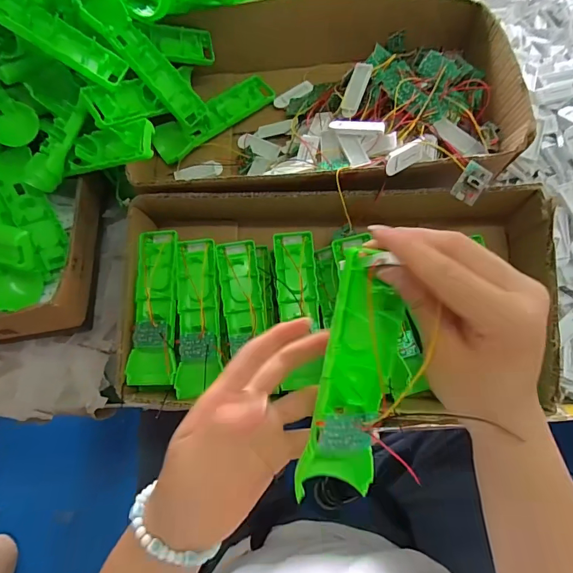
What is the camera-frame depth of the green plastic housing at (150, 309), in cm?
42.3
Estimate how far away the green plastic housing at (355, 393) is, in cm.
24.4
